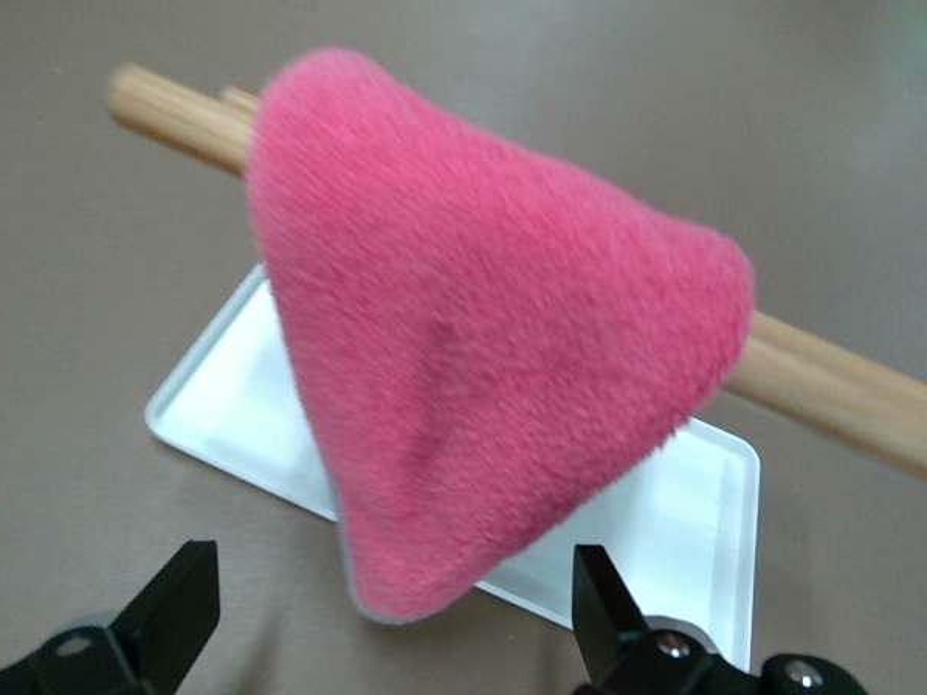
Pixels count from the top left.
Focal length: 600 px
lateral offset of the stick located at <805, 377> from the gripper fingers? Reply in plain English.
Something like 8.7 cm to the right.

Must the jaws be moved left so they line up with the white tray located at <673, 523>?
Nope

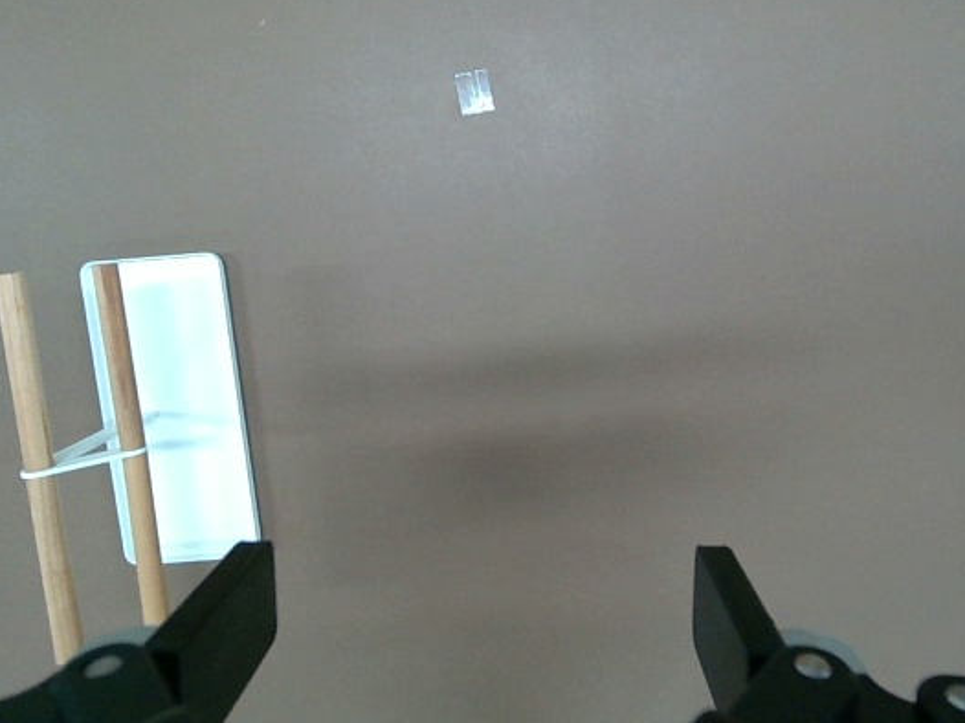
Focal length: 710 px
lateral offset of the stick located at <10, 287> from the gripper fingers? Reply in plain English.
Something like 29.0 cm to the left.

